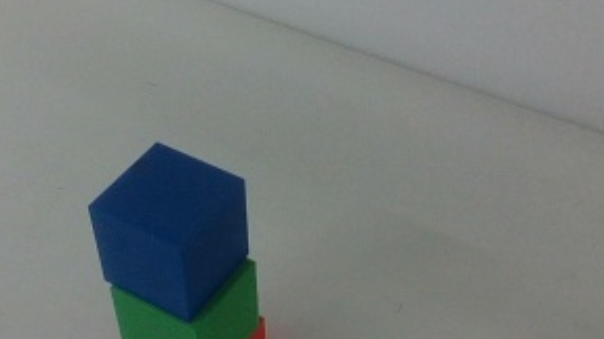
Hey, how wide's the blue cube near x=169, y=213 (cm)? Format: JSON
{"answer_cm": 7.0}
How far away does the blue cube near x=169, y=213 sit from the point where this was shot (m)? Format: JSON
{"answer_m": 0.411}
